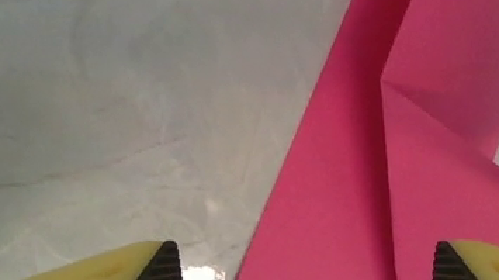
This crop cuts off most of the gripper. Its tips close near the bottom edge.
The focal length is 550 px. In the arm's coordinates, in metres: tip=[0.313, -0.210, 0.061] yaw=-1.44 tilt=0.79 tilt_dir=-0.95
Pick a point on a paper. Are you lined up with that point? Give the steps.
Paper: at (388, 173)
Going straight down, the gripper lands at: (175, 199)
Error right in the image ≈ 0.070 m
Error up in the image ≈ -0.008 m, after correcting for the viewing angle (in raw pixels, the point is above the landing spot)
Image right, in the arm's axes = (cos(yaw), sin(yaw)) = (cos(-1.44), sin(-1.44)) = (0.130, -0.991)
Image up, in the arm's axes = (-sin(yaw), cos(yaw)) = (0.991, 0.130)
Move = error right × image right + error up × image up = 0.070 × (0.130, -0.991) + (-0.008) × (0.991, 0.130) = (0.001, -0.070) m
Goal = tip + move = (0.313, -0.210) + (0.001, -0.070) = (0.314, -0.280) m
Length of the move = √(0.001² + (-0.070)²) = 0.070 m
Lined up (within 0.02 m)? 0.070 ≥ 0.02, so no
